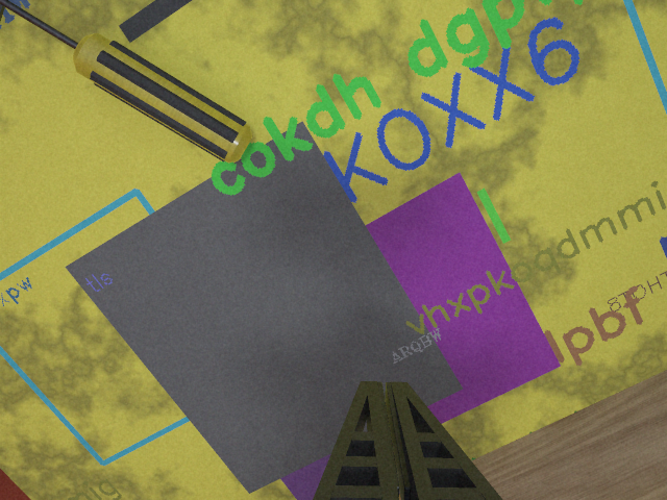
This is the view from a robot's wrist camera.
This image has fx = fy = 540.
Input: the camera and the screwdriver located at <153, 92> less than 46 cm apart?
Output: yes
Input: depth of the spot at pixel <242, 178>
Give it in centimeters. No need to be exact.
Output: From the viewpoint of this photo, the spot at pixel <242, 178> is 26 cm away.
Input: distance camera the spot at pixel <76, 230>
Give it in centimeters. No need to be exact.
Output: The spot at pixel <76, 230> appears at a camera distance of 26 cm.
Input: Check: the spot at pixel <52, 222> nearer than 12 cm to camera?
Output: no
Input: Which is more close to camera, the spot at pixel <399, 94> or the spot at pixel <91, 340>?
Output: Between the spot at pixel <399, 94> and the spot at pixel <91, 340>, the one closer to the camera is the spot at pixel <399, 94>.
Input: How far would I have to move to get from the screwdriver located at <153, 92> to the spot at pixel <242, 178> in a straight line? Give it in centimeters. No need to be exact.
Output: distance from the screwdriver located at <153, 92> to the spot at pixel <242, 178> is roughly 6 cm
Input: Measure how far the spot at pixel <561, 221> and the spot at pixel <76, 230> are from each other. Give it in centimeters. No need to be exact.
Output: The straight-line distance between the spot at pixel <561, 221> and the spot at pixel <76, 230> is 24 cm.
